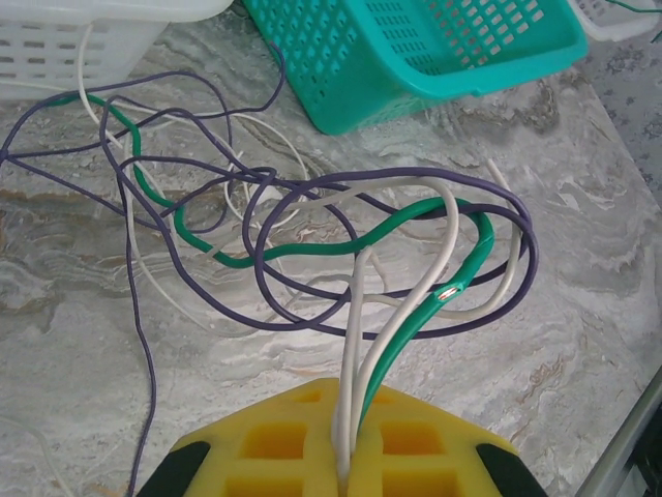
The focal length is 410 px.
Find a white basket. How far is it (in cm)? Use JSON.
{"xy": [39, 30], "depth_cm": 14.2}
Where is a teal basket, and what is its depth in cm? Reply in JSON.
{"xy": [447, 40], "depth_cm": 39.7}
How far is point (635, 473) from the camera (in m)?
0.352
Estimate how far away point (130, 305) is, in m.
0.197
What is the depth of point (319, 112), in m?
0.276
